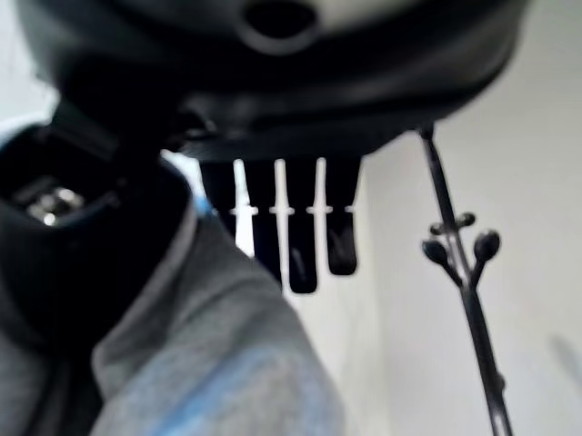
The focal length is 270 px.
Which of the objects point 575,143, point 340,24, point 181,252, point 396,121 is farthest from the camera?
point 575,143

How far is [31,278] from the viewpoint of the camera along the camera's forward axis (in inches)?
2.78

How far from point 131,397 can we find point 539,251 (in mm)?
890

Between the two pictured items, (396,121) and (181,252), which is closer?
(396,121)

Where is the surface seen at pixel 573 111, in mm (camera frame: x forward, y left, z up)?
(682, -716, 294)

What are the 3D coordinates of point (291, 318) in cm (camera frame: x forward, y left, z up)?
(9.5, 0.0, -3.2)

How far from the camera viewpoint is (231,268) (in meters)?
0.088

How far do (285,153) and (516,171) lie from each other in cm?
90.3

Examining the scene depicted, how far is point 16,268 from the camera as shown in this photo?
69mm

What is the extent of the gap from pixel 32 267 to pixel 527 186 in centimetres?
95.3

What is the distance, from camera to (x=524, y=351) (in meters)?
0.644

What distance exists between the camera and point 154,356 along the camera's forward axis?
77 mm

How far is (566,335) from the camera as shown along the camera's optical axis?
603 millimetres

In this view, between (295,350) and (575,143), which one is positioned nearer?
(295,350)

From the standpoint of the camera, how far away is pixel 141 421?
70mm

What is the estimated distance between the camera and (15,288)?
0.235 ft

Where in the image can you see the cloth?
(200, 363)

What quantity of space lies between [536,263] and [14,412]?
2.975 feet

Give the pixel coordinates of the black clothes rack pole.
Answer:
(470, 302)
